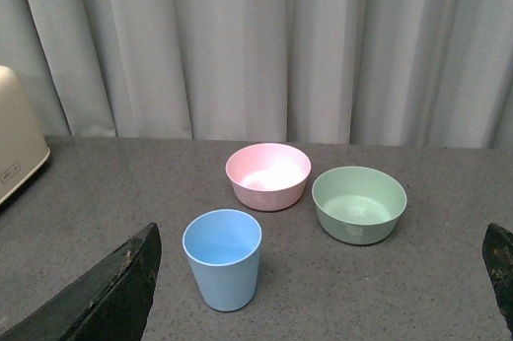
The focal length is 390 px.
Question: Can you tell me how I should move the hand, sideways, vertically and forward or back, to get to the blue cup at (223, 238), in cm?
Answer: 7.2 to the left; 23.2 down; 24.3 forward

